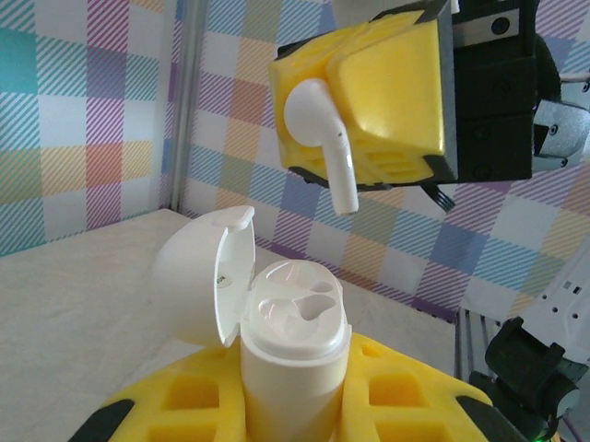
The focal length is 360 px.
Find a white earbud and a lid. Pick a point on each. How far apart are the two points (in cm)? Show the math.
White earbud: at (314, 123), depth ≈ 8.3 cm
Lid: at (204, 267), depth ≈ 6.6 cm
Offset across the image ≈ 3.8 cm
Depth offset = 8.3 − 6.6 = 1.7 cm
Straight-line distance = √(offset across the image² + depth offset²) = √(3.8² + 1.7²) = 4.2 cm
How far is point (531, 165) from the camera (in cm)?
13.3
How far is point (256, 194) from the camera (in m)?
0.884
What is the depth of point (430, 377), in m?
0.065
